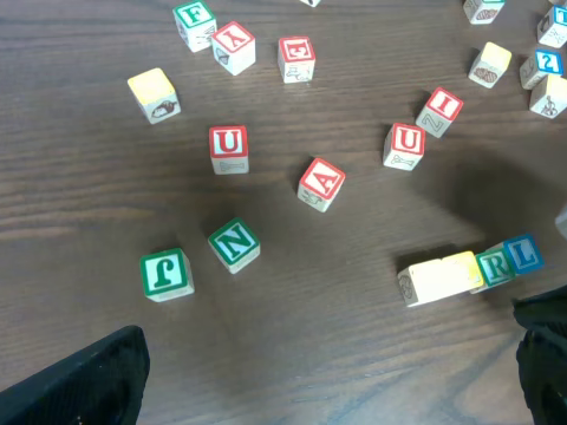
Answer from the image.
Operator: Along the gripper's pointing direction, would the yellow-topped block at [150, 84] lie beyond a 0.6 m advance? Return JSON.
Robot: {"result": false}
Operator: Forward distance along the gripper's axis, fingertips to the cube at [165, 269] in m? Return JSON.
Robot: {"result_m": 0.156}
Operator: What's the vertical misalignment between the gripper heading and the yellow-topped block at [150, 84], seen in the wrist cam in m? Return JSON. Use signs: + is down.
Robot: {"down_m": -0.028}
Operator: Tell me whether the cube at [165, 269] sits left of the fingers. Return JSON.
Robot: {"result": true}
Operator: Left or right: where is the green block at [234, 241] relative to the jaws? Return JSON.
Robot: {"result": "left"}
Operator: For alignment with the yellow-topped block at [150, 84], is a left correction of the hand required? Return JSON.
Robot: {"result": true}
